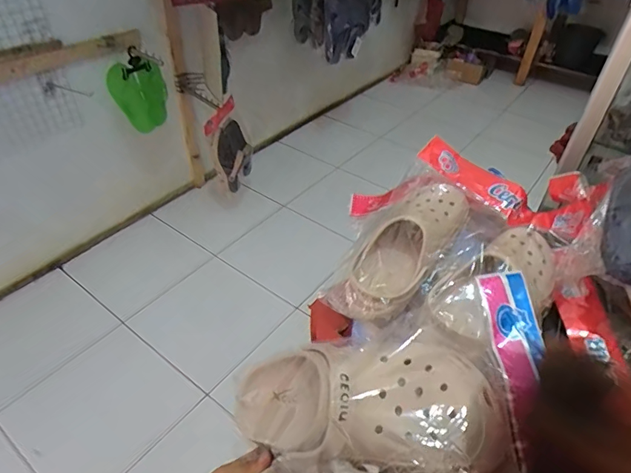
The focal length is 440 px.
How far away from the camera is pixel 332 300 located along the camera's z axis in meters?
0.576

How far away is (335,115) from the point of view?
8.476ft

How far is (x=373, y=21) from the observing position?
210.2cm

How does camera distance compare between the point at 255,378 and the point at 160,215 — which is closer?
the point at 255,378

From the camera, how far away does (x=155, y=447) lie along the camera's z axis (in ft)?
3.943

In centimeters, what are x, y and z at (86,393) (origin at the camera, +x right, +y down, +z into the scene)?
(-73.6, 50.4, 140.3)

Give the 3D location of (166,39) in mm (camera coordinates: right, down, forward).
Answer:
(-521, -691, 1532)

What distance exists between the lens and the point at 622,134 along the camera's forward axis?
0.657m

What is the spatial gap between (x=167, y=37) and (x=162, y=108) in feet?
0.795

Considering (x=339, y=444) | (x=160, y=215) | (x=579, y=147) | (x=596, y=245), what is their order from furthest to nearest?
(x=160, y=215)
(x=579, y=147)
(x=596, y=245)
(x=339, y=444)

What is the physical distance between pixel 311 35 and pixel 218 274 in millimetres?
1158

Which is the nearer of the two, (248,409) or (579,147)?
(248,409)

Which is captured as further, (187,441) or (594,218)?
(187,441)

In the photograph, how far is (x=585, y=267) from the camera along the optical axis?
0.490 meters

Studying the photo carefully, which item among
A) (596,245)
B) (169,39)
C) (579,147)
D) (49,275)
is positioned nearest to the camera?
(596,245)

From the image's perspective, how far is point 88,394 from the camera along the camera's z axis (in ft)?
4.608

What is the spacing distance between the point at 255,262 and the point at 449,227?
139.3cm

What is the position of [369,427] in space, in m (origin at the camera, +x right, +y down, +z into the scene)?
(0.042, 0.147, 0.335)

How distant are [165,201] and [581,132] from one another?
171.7 cm

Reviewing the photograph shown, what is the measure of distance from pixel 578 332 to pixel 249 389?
401 millimetres

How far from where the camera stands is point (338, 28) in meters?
1.781

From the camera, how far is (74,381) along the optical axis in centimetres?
140.2

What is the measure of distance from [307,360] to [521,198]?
1.381 feet
